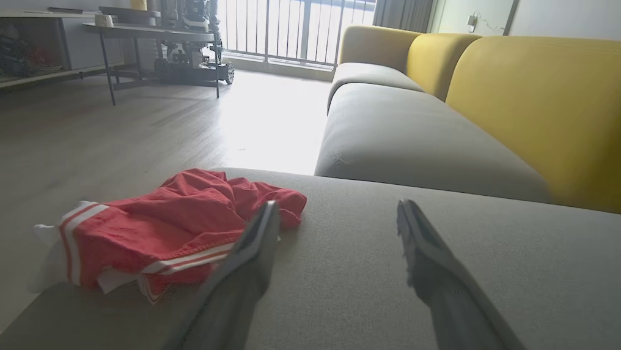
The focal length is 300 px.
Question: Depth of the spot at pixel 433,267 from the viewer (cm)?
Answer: ~7.4 cm

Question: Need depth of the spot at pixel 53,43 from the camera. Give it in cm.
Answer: ~200.1 cm

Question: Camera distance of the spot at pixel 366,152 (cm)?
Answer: ~70.0 cm

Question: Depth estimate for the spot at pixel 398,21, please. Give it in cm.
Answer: ~347.9 cm

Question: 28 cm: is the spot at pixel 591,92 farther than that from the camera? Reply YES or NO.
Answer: YES

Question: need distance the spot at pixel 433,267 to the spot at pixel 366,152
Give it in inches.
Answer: ~25.1 in

